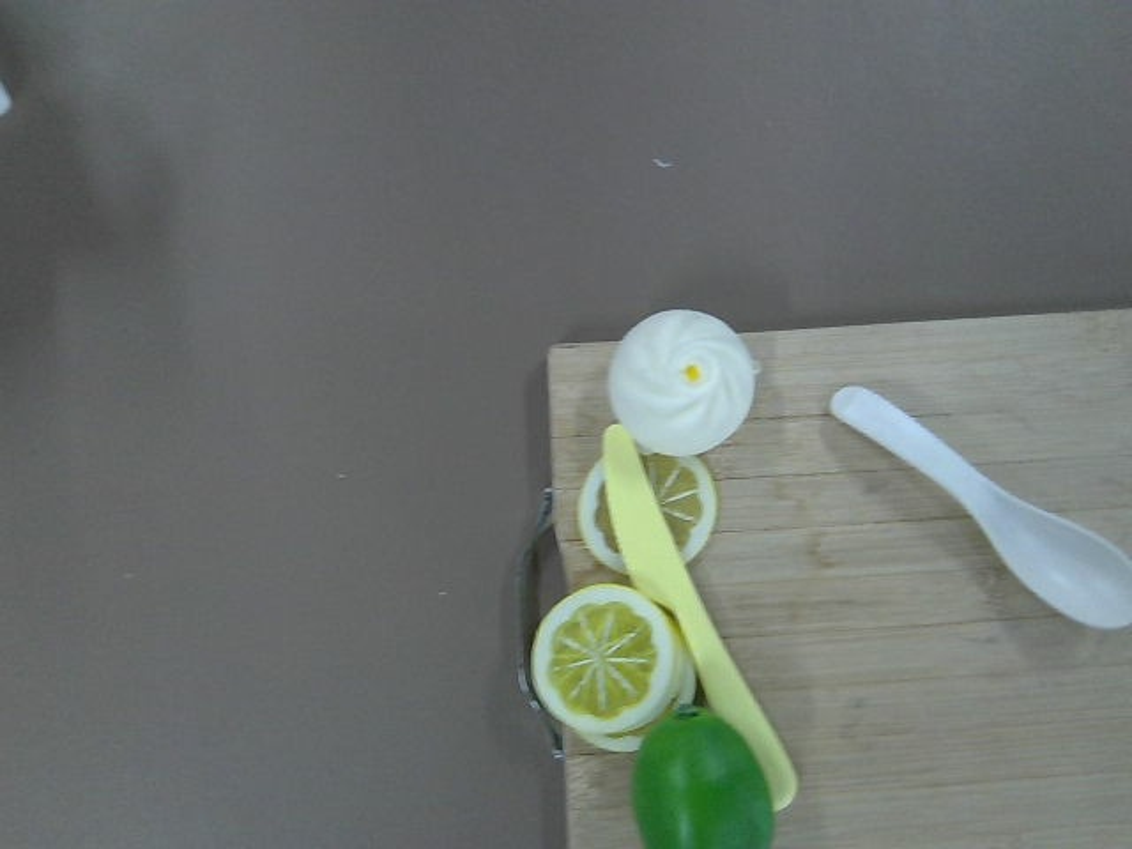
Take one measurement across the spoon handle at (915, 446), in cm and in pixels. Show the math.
Actual size ≈ 7.3 cm
Edges: (837, 390), (985, 496)
Apparent size = √((985 − 837)² + (496 − 390)²) = 182 px
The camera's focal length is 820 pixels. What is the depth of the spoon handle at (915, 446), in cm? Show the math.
Distance from the camera = focal length × actual size ÷ apparent size = 820 × 7.3 ÷ 182 = 32.9 cm
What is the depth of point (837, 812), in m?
0.35
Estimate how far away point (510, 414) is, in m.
0.37
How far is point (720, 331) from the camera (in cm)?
32.6
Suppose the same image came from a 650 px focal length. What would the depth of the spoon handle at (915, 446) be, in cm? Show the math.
Distance from the camera = focal length × actual size ÷ apparent size = 650 × 7.3 ÷ 182 = 26.1 cm
